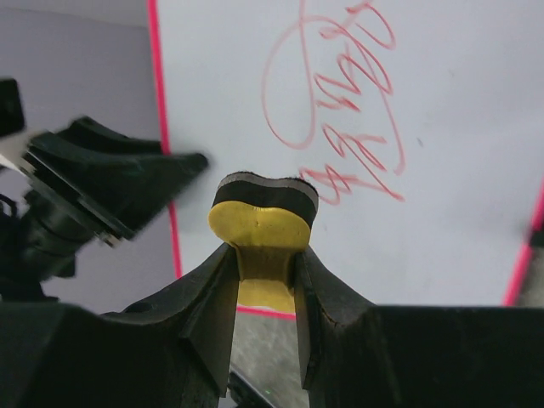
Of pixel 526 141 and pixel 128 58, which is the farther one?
pixel 128 58

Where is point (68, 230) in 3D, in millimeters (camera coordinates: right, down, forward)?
(-171, 23, 269)

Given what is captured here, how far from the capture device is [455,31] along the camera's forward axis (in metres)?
0.203

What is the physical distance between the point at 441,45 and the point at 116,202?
0.252 m

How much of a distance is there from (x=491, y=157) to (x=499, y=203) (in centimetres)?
3.5

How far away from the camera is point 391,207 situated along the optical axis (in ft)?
0.825

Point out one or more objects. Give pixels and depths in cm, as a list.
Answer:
- whiteboard [459,127]: 22.3 cm

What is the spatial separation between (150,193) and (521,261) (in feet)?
0.938

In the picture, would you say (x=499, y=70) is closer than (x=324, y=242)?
Yes

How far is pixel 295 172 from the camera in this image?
0.253 meters

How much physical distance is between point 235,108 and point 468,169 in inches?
6.74

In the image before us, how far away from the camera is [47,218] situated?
26.3 centimetres

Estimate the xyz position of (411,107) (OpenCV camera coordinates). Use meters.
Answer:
(0.089, -0.064, 0.224)

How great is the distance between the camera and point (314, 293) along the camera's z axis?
8.4cm

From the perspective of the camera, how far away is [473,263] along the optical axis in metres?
0.257

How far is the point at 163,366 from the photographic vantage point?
0.057 m

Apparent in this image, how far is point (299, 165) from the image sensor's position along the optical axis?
0.251 metres

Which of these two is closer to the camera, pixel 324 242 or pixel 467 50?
pixel 467 50
